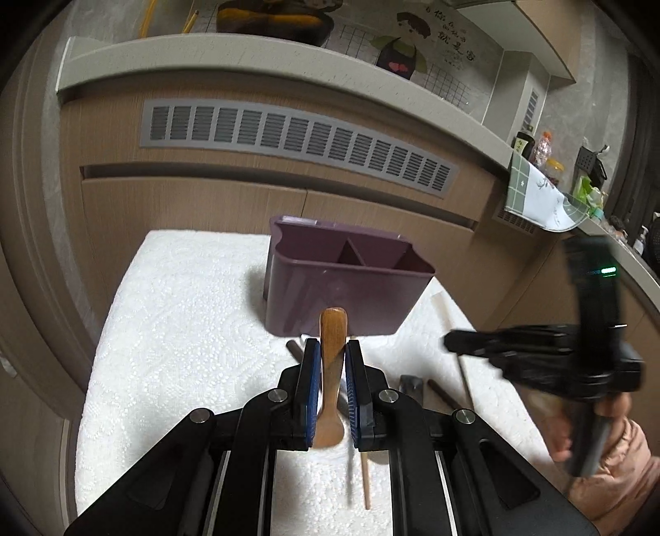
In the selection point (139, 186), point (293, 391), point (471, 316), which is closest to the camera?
point (293, 391)

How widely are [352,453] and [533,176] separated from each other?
2.341 feet

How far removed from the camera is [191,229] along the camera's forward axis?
39.8 cm

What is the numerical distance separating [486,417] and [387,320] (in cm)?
19.2

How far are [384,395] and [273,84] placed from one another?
40.4 cm

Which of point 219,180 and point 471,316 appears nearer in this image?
point 219,180

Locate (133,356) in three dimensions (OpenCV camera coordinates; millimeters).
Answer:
(-200, 79, 191)

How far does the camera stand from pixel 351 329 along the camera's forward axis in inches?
11.81

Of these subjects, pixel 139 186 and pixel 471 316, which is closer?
pixel 139 186

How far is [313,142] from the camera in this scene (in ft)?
1.196

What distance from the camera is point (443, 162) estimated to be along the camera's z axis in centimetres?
43.7

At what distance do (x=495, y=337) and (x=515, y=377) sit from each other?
0.180 feet

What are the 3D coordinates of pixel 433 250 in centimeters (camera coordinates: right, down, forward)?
(24.8, -7.0, 57.6)

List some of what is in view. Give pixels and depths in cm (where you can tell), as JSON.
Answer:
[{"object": "cluttered counter", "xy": [578, 198]}, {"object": "light stick", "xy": [366, 478], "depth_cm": 17.1}, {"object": "wooden spoon", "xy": [331, 371], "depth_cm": 12.3}, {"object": "purple utensil holder", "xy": [347, 285], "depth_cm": 25.0}, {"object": "vent grille", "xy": [297, 140], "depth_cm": 35.7}, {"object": "white towel-covered table", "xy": [177, 330], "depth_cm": 23.8}]

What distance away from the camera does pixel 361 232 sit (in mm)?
308

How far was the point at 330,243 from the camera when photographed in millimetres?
303

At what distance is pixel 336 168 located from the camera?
402 millimetres

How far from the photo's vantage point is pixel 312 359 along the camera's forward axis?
104 mm
